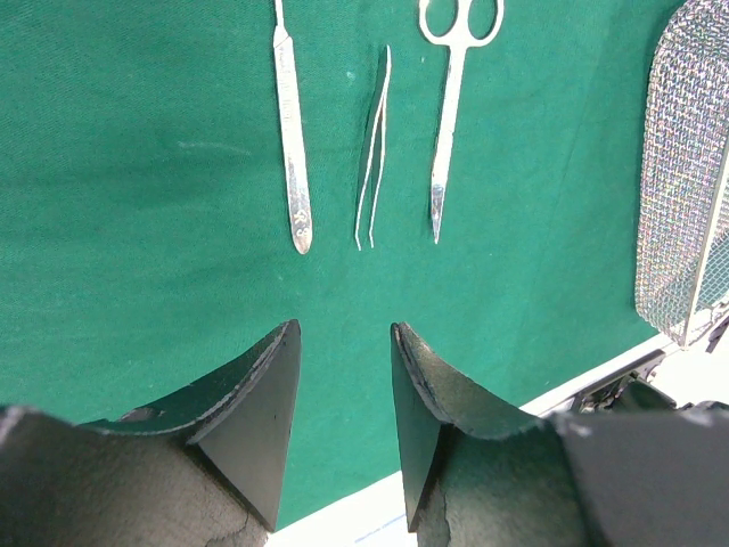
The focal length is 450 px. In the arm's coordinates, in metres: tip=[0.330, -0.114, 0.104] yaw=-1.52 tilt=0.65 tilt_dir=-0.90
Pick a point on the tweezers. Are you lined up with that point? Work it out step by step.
Tweezers: pixel (378, 114)
Spot straight below the gripper: (257, 234)
Gap right in the image ≈ 0.064 m
Gap up in the image ≈ 0.050 m
Image right, in the arm's axes = (cos(yaw), sin(yaw)) = (cos(-1.52), sin(-1.52)) = (0.051, -0.999)
Image up, in the arm's axes = (-sin(yaw), cos(yaw)) = (0.999, 0.051)
Move = gap right × image right + gap up × image up = 0.064 × (0.051, -0.999) + 0.050 × (0.999, 0.051) = (0.053, -0.061) m
New position = tip + move = (0.330, -0.114) + (0.053, -0.061) = (0.383, -0.175) m
Length of the move = √(0.053² + (-0.061)²) = 0.081 m
Lined up (within 0.02 m)? 0.081 ≥ 0.02, so no
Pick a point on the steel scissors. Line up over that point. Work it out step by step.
Steel scissors: pixel (459, 39)
Spot straight below the gripper: (257, 234)
Gap right in the image ≈ 0.112 m
Gap up in the image ≈ 0.081 m
Image right, in the arm's axes = (cos(yaw), sin(yaw)) = (cos(-1.52), sin(-1.52)) = (0.051, -0.999)
Image up, in the arm's axes = (-sin(yaw), cos(yaw)) = (0.999, 0.051)
Move = gap right × image right + gap up × image up = 0.112 × (0.051, -0.999) + 0.081 × (0.999, 0.051) = (0.087, -0.108) m
New position = tip + move = (0.330, -0.114) + (0.087, -0.108) = (0.417, -0.222) m
Length of the move = √(0.087² + (-0.108)²) = 0.139 m
Lined up to begin with (within 0.02 m)? 0.139 ≥ 0.02, so no
